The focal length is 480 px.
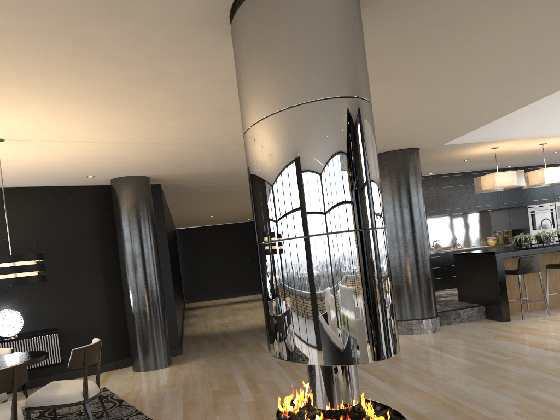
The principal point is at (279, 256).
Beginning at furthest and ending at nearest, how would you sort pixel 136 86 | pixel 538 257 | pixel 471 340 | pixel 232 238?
pixel 232 238 > pixel 538 257 > pixel 471 340 > pixel 136 86

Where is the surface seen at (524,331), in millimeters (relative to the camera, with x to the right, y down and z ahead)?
(3296, 1008, 6502)

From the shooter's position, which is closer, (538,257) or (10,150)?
(10,150)

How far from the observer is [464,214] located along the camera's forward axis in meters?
11.4

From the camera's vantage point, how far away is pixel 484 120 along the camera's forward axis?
5.83 m

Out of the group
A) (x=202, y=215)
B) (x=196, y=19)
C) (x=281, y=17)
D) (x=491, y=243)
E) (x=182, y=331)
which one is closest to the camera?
(x=281, y=17)

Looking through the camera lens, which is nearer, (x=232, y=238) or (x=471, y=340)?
(x=471, y=340)

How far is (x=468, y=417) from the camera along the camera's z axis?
3715 millimetres

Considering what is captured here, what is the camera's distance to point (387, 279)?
2.22 meters

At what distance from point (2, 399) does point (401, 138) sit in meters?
5.41

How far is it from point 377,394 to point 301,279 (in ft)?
8.91

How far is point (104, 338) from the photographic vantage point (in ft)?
23.2

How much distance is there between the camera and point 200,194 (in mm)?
9362

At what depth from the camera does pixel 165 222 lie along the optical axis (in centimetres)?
767

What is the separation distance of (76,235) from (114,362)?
1.92 meters

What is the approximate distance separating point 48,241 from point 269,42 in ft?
18.2

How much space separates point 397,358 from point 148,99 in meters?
4.03

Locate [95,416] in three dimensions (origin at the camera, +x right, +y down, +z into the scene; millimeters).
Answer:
(-1845, 1602, 4827)

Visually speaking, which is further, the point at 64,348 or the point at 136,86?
the point at 64,348

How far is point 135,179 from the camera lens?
6.75 meters

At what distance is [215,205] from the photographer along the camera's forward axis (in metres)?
11.5

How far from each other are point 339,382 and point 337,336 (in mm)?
391

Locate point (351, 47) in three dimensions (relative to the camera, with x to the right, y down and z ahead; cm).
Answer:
(32, -94, 217)
